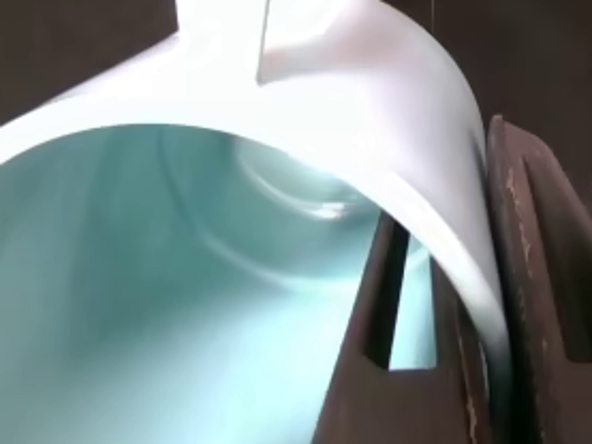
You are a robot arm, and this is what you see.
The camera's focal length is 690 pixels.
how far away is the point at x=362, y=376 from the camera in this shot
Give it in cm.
7.9 cm

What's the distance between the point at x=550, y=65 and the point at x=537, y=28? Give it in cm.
1.4 cm

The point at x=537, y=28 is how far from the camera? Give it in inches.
9.4 in

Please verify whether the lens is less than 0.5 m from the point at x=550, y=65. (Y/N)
Y

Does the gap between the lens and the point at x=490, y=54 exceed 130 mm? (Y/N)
Y

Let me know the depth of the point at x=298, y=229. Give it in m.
0.164 m

